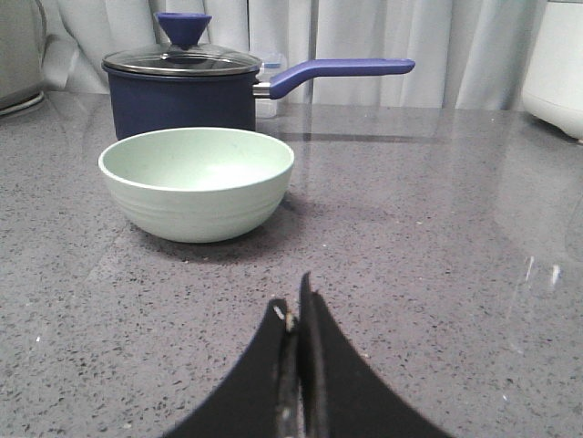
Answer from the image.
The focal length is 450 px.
(1) What is the distance between the camera and the spot at [113, 308]?
Solution: 250 millimeters
(2) Could you estimate how far the spot at [173, 16] is from the camera?
Solution: 457 millimeters
(3) is the spot at [89, 267] more distant from the lens than the spot at [311, 213]
Solution: nope
